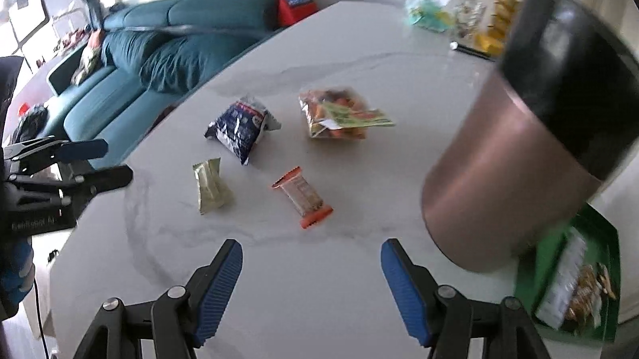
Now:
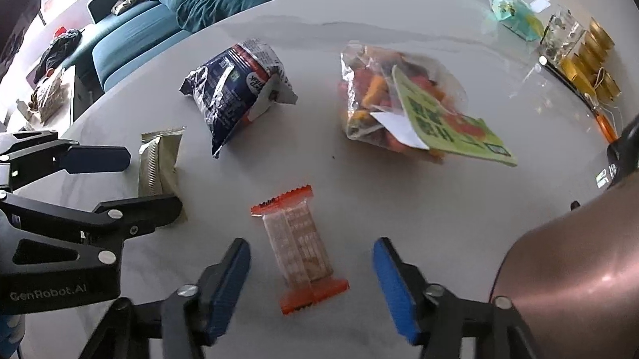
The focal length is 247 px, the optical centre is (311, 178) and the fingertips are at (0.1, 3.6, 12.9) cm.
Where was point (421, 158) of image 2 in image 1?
[352, 138]
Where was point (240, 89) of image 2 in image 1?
[250, 126]
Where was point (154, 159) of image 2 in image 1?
[207, 174]
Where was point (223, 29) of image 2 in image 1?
[211, 89]
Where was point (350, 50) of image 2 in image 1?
[302, 94]
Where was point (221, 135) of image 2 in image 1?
[245, 153]
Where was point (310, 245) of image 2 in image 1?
[307, 191]
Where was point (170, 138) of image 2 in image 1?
[214, 161]
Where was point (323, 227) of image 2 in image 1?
[311, 184]
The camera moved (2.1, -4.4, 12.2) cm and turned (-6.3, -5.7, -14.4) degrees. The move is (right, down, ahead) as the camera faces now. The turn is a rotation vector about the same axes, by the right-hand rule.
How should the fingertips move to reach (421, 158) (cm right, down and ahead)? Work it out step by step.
Match in image 1: (352, 138)
Lens distortion: small
Corrected for the turn = (352, 138) rotated by (6.3, 5.7, 14.4) degrees = (391, 124)
Disparity in y = 124 - 158 = -34 px
Pixels from centre = 124 - 178 = -54 px
Depth = (focal length · move down - pixels from centre · move ahead) / disparity = (247 · (-4.4) - (-54) · 12.2) / (-34) = (-1086.8 - (-658.8)) / (-34) = -428 / (-34) = 12.6 cm
Right of the camera ≈ 6.1 cm
Down from the camera ≈ -1.1 cm
Offset = (right, down, depth) - fingertips = (6.1, -1.1, 12.6) - (0.1, 3.6, 12.9) = (6.0, -4.7, -0.3) cm
If I closed now, would that point be between the fingertips? no
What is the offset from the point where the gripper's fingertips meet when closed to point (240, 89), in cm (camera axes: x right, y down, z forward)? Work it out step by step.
Match in image 1: (250, 126)
Lens distortion: small
Corrected for the turn = (250, 126) rotated by (6.3, 5.7, 14.4) degrees = (292, 87)
Disparity in x = 292 - 240 = 52 px
Pixels from centre = 292 - 311 = -19 px
Depth = (focal length · move right - pixels from centre · move ahead) / disparity = (247 · 2.1 - (-19) · 12.2) / 52 = (518.7 - (-231.8)) / 52 = 750.5 / 52 = 14.4 cm
Right of the camera ≈ -4.5 cm
Down from the camera ≈ -5.6 cm
Offset = (right, down, depth) - fingertips = (-4.5, -5.6, 14.4) - (0.1, 3.6, 12.9) = (-4.6, -9.2, 1.5) cm
If I closed now, would that point be between the fingertips? no
